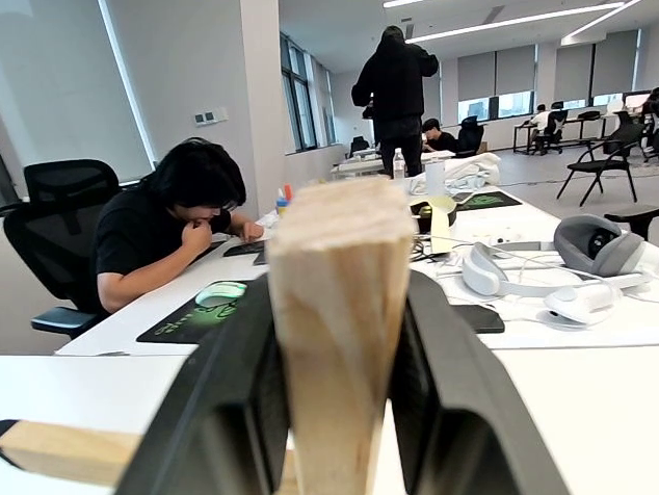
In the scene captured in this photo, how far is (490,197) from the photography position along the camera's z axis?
1.333 meters

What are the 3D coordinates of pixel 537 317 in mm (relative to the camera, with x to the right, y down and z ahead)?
(334, 113, 497)

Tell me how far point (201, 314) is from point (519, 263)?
2.249 feet

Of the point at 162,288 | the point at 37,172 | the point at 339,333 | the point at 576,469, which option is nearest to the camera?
the point at 339,333

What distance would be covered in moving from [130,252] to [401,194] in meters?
1.013

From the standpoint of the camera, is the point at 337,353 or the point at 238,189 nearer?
the point at 337,353

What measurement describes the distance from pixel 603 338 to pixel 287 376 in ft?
1.772

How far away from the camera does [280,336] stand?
0.206 ft

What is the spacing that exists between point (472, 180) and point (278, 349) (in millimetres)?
1616

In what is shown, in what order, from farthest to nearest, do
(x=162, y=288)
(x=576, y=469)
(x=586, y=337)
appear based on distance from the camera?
(x=162, y=288)
(x=586, y=337)
(x=576, y=469)

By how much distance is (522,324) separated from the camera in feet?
1.599

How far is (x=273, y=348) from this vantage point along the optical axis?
0.202 ft

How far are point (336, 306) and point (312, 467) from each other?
49mm

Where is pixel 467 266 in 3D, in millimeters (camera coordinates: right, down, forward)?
(271, 38, 616)

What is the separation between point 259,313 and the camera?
0.066 m

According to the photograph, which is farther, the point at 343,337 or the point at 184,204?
the point at 184,204

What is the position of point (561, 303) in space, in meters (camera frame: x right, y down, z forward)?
(0.351, 0.084, 0.469)

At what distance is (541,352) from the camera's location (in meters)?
0.425

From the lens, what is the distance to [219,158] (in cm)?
99.3

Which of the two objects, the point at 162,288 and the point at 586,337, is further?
the point at 162,288

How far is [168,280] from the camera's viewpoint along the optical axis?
0.929m

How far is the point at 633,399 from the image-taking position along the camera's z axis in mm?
326

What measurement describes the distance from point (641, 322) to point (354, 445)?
1.915ft
